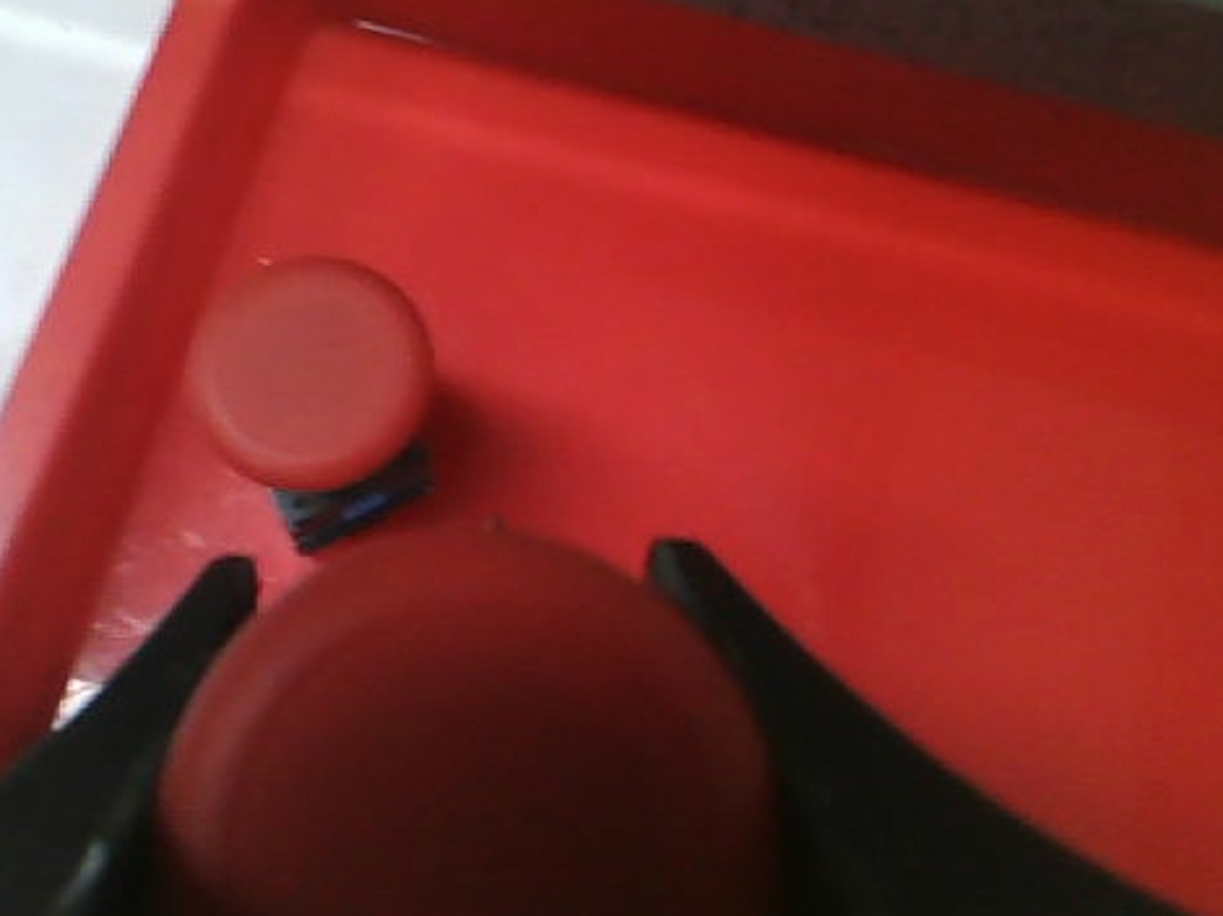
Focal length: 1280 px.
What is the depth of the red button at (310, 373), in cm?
20.1
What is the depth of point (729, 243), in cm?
29.1
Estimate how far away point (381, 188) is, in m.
0.291
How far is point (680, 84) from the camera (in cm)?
28.4
